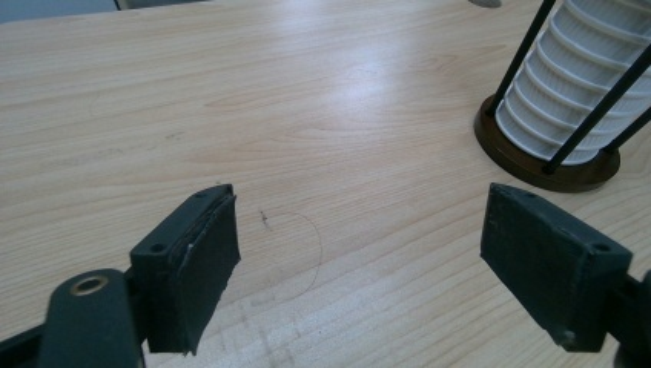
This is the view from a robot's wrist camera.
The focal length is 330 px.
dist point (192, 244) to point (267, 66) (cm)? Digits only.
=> 26.6
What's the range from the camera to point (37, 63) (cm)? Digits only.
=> 28.3
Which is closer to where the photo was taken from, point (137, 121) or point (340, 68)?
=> point (137, 121)
